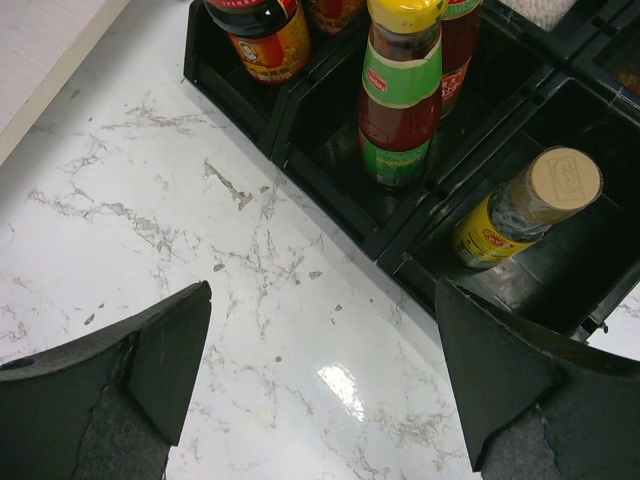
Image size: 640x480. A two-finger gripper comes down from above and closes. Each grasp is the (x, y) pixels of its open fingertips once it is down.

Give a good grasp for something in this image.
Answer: [[493, 168], [570, 245]]

